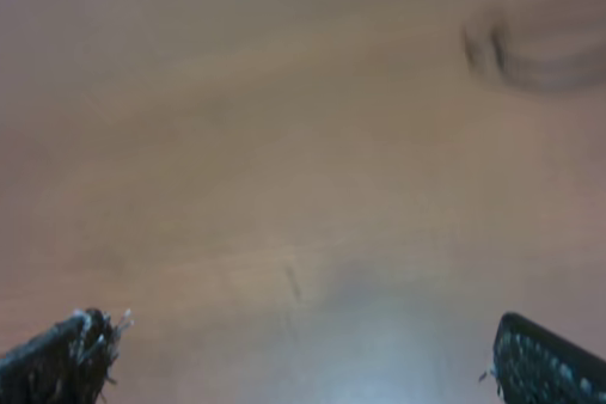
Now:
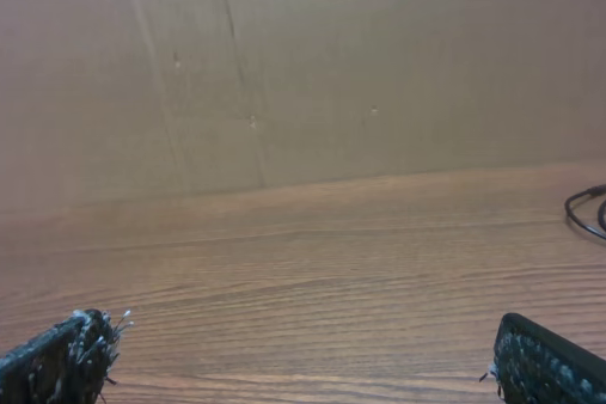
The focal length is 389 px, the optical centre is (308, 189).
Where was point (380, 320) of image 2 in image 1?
[303, 208]
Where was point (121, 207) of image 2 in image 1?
[18, 137]
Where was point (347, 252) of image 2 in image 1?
[267, 148]
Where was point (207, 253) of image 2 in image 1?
[124, 172]
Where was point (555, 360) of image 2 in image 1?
on the gripper
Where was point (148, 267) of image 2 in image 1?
[63, 196]
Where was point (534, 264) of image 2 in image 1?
[443, 132]
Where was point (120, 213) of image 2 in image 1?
[18, 144]
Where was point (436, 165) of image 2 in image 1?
[351, 44]
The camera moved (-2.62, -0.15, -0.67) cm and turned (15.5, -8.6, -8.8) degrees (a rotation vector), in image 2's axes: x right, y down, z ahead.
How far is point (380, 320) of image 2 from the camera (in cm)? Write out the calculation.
Match in image 1: (303, 208)
Lens distortion: small
Corrected for the turn = (303, 208) rotated by (-15.5, 8.6, 8.8) degrees = (352, 322)
Disparity in x = 352 - 380 = -28 px
Pixels from centre = 352 - 308 = 44 px
Depth = (focal length * move right - pixels from centre * move ahead) / disparity = (389 * (-2.62) - 44 * (-0.67)) / (-28) = (-1019.18 - (-29.48)) / (-28) = -989.7 / (-28) = 35.3 cm
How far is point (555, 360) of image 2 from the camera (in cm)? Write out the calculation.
Match in image 1: it moves with the camera, so can't triangulate
Depth by eye ≈ 7.4 cm
